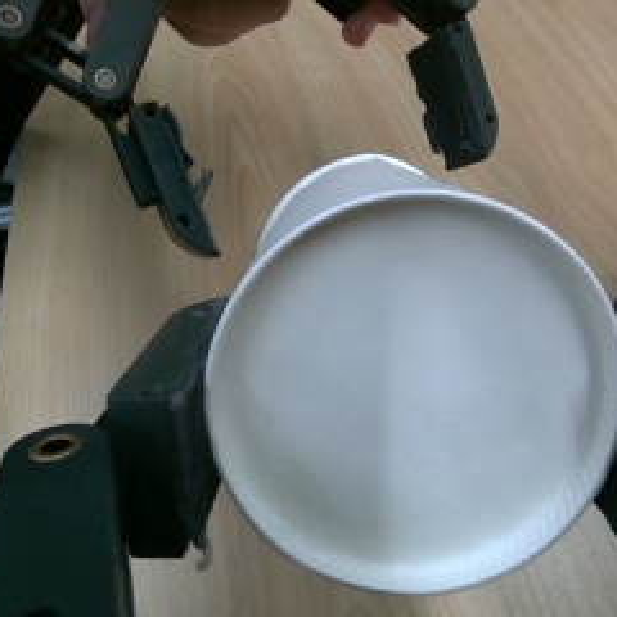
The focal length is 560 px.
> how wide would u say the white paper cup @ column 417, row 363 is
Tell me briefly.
Around 2.2 in, I'd say.
